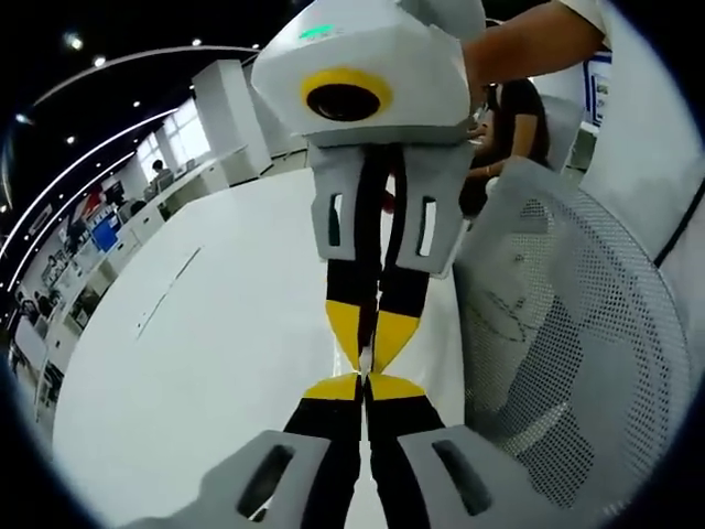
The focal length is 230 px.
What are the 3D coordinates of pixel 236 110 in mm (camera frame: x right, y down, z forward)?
(-2262, -2848, 3142)

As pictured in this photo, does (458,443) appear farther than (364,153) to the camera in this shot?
No

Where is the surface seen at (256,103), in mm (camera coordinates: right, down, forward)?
(-2205, -3475, 3728)

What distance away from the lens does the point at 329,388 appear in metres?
0.090

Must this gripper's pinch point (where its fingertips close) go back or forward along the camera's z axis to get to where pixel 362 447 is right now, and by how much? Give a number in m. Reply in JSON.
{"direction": "forward", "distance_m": 0.037}

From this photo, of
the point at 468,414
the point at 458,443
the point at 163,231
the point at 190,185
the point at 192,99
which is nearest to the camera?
the point at 458,443

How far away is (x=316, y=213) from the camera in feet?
0.406

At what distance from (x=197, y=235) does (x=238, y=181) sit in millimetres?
3635

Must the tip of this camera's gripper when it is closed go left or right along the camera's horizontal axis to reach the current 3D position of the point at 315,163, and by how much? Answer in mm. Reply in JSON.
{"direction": "left", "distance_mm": 21}

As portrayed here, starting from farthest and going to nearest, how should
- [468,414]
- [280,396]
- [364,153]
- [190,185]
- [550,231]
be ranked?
[190,185] → [280,396] → [468,414] → [550,231] → [364,153]

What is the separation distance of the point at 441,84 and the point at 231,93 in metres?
4.856

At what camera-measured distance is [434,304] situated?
10.46 inches

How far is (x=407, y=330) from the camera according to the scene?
115 millimetres

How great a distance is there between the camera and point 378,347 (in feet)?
0.398

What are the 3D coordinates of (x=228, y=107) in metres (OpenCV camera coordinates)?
(-2.405, -2.911, 3.048)

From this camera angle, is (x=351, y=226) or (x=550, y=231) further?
(x=550, y=231)

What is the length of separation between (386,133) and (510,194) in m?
0.194

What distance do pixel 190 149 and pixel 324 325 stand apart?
610.7 centimetres

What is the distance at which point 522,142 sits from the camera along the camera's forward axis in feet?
1.817

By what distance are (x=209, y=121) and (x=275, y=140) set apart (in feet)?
5.163

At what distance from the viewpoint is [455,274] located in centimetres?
31.0

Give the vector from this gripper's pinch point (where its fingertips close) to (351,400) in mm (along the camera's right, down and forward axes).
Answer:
(0, 3, -43)

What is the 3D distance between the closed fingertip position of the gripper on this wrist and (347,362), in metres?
0.120

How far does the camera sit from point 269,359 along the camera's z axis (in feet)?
0.818

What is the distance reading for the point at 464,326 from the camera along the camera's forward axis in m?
0.248

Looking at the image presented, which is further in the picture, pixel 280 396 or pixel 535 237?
pixel 280 396
